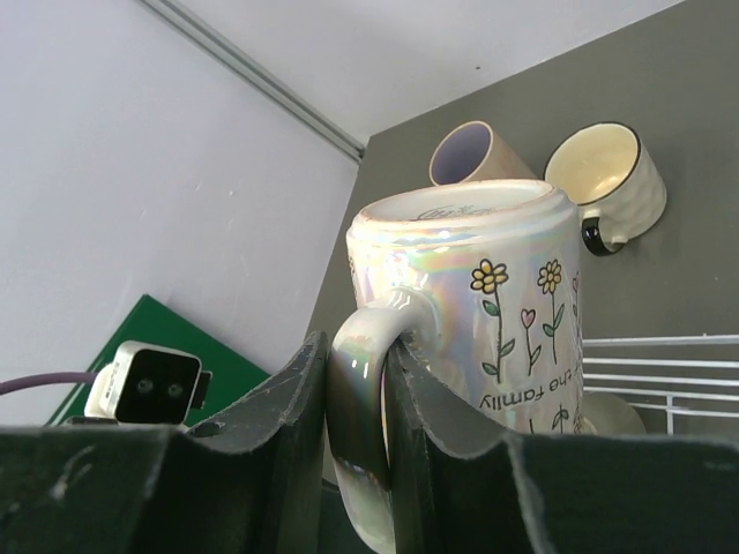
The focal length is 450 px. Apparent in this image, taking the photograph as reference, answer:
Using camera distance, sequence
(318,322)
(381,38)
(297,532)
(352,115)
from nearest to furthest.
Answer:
(297,532) < (381,38) < (318,322) < (352,115)

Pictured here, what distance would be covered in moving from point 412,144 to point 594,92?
0.318 m

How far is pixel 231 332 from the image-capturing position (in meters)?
0.779

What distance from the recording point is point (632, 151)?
40.1 cm

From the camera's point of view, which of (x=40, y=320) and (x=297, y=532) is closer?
(x=297, y=532)

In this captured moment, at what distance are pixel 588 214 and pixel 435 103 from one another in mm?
461

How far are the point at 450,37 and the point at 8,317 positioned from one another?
71.7 centimetres

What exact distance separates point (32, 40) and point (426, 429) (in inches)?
31.33

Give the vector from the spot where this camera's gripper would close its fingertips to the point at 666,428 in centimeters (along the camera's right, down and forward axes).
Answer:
(24.1, 9.8, 20.8)

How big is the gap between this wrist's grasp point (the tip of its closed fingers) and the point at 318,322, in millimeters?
645

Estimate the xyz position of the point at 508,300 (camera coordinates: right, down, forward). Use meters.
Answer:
(0.044, 0.006, 0.143)

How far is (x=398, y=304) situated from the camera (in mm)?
140

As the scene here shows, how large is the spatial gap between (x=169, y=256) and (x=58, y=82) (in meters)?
0.283

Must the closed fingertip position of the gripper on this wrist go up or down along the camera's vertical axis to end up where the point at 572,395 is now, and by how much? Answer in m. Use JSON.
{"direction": "down", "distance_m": 0.021}

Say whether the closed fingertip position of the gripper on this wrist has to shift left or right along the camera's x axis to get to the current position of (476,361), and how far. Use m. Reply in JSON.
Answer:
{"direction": "right", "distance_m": 0.039}

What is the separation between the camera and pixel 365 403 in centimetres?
12.5

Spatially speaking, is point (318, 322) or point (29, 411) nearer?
point (29, 411)

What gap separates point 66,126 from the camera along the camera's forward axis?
63.3cm

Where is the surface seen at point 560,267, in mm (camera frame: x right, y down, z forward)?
(62, -4, 146)

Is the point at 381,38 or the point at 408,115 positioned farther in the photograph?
the point at 408,115

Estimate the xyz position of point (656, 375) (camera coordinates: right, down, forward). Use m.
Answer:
(0.242, 0.080, 0.378)

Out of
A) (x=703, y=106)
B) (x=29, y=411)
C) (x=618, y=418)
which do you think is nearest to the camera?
(x=618, y=418)

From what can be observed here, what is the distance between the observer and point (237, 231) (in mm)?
790

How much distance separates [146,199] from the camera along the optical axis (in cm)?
69.7

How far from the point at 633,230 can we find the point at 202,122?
663 mm

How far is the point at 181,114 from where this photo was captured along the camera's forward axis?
28.95 inches

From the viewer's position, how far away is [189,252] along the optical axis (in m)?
0.738
